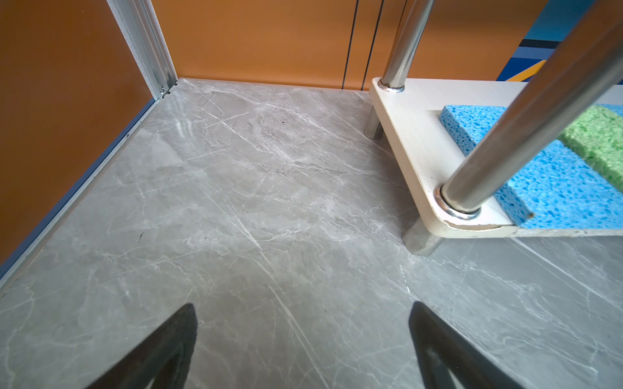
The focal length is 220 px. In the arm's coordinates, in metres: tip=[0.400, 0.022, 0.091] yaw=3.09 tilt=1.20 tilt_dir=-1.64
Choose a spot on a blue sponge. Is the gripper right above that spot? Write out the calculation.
Blue sponge: at (556, 195)
Spot straight below the gripper: (296, 349)
Offset right in the image ≈ 0.167 m
Offset up in the image ≈ 0.067 m
Image right, in the arm's axes = (cos(yaw), sin(yaw)) = (cos(3.09), sin(3.09)) = (-0.999, 0.052)
Image up, in the arm's axes = (-sin(yaw), cos(yaw)) = (-0.052, -0.999)
Move = offset right × image right + offset up × image up = 0.167 × (-0.999, 0.052) + 0.067 × (-0.052, -0.999) = (-0.170, -0.058) m
Goal = tip + move = (0.400, 0.022) + (-0.170, -0.058) = (0.230, -0.036) m
Length of the move = √((-0.170)² + (-0.058)²) = 0.180 m
Lined up (within 0.02 m)? 0.180 ≥ 0.02, so no
